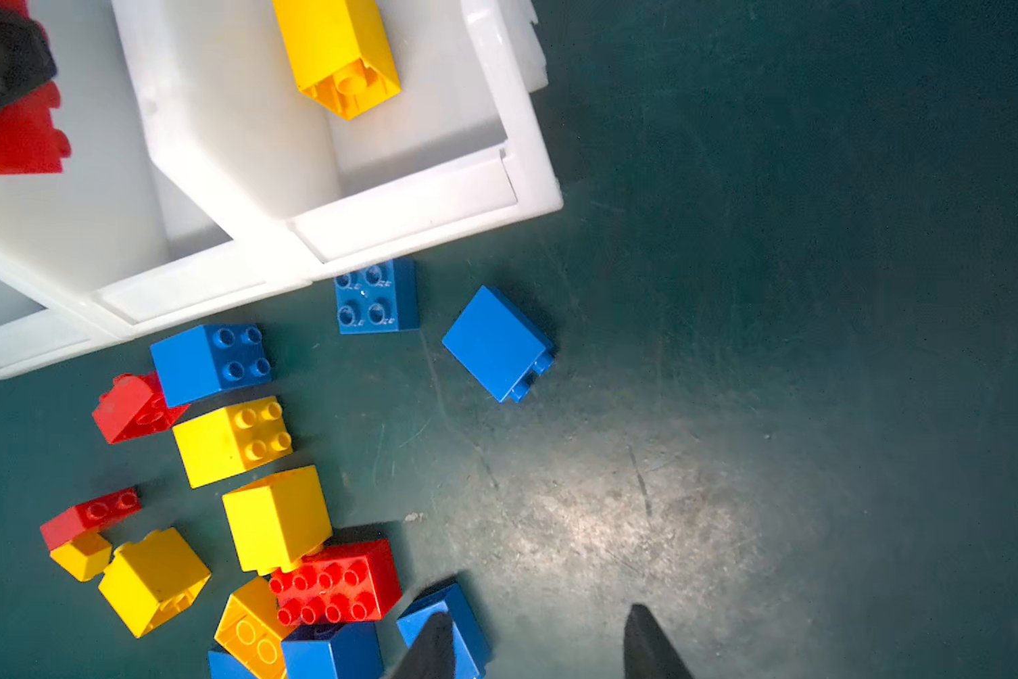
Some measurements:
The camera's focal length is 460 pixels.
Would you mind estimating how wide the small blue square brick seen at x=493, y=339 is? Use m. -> 0.042 m
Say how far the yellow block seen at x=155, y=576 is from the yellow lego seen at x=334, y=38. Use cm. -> 28.3 cm
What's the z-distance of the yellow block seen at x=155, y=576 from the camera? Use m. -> 0.262 m
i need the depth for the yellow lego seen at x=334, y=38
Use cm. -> 18.3 cm
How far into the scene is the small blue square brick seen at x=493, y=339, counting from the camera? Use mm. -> 201 mm
